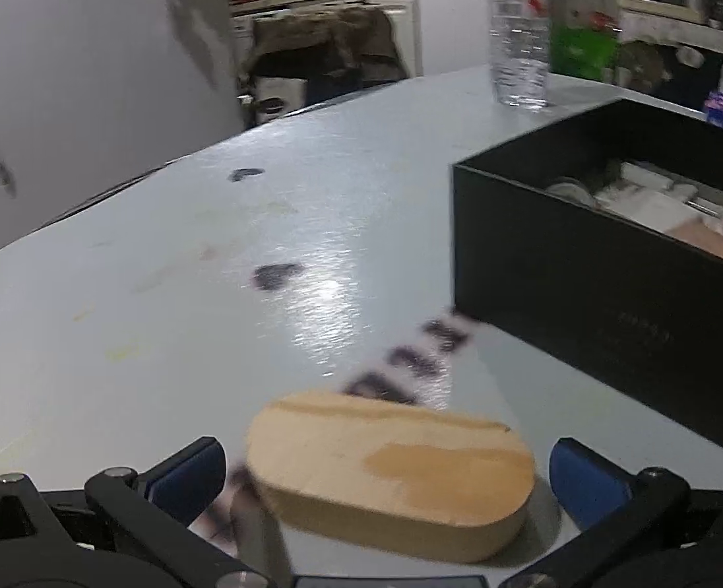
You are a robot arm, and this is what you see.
[request] Tell me the distance from the viewpoint to the spot at column 589, row 14. In centimetres, please.
[reply] 168.8 cm
[request] Please tell me the depth of the spot at column 398, row 532 as seen from the camera. In centimetres, please.
[reply] 12.1 cm
[request] The spot at column 301, row 315 or the spot at column 490, row 422: which one is nearer the camera?
[reply] the spot at column 490, row 422
